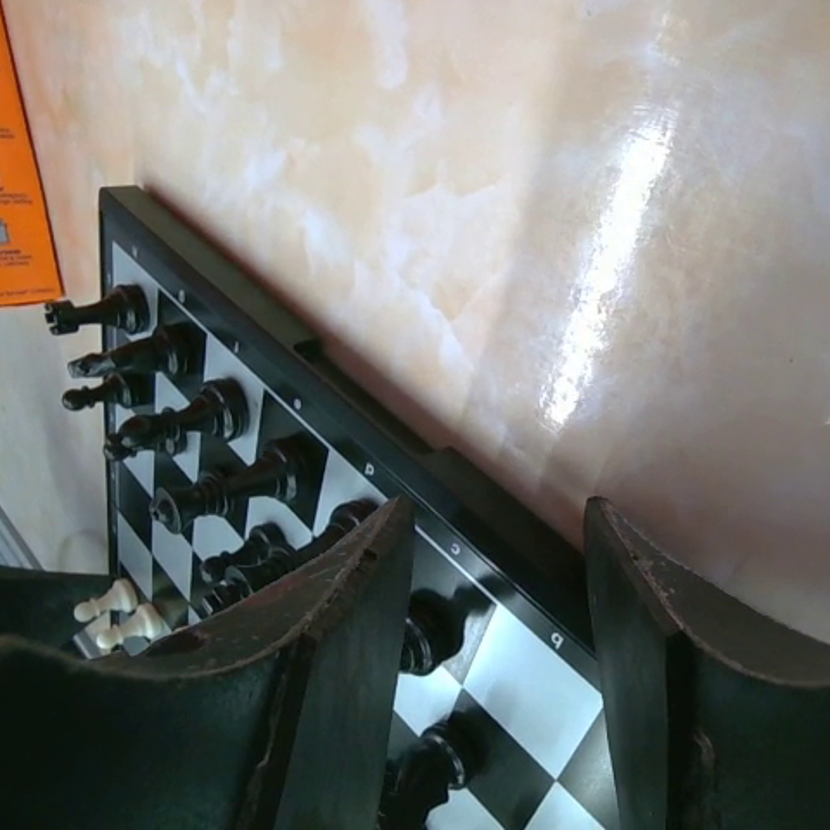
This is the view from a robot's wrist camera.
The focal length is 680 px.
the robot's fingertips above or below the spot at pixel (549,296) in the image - Below.
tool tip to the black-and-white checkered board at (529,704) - 1.9 inches.
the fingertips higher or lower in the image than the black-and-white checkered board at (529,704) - Higher.
